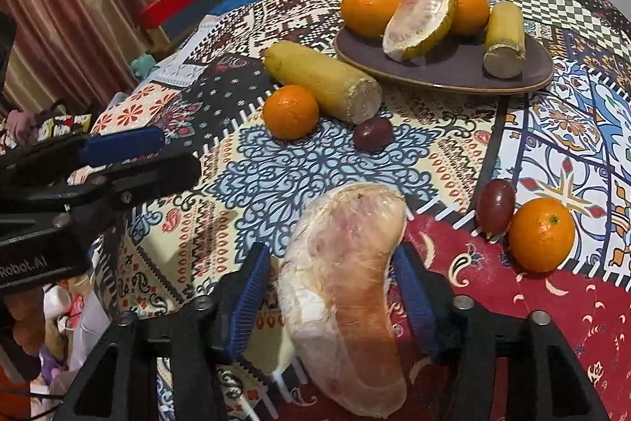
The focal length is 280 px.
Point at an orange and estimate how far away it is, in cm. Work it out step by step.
Pixel: (289, 111)
Edge pixels: (267, 128), (314, 97)
Span in the image = sqrt((314 - 267)^2 + (128 - 97)^2) = 56 px
Actual span: about 3.5 cm
Distance from the camera = focal length * actual span / span in the image = 280 * 3.5 / 56 = 17.5 cm
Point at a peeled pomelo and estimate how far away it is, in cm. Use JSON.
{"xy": [421, 22], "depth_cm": 17.9}
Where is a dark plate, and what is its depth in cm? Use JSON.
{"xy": [453, 64], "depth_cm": 19.2}
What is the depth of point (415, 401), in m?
0.074
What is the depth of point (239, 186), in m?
0.159
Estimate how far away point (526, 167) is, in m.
0.126
